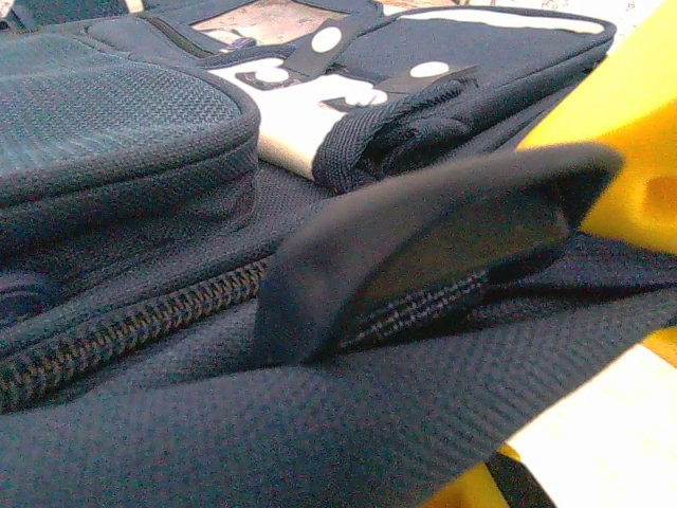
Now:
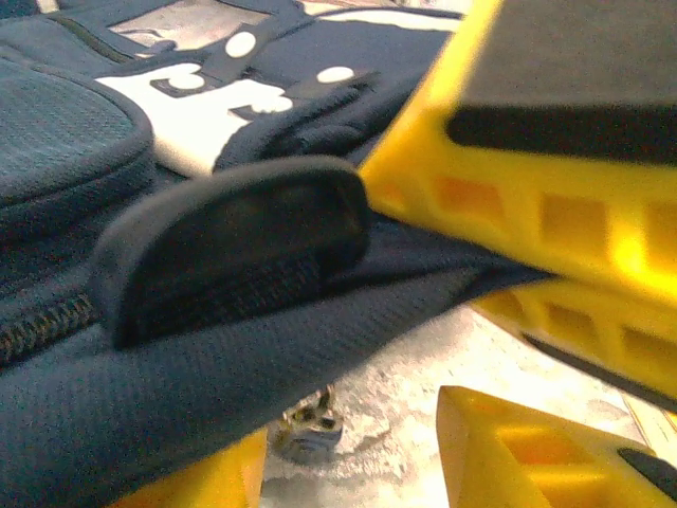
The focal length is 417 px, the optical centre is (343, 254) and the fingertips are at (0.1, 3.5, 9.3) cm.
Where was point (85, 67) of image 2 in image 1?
[172, 60]
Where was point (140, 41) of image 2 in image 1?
[220, 39]
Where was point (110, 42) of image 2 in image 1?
[193, 39]
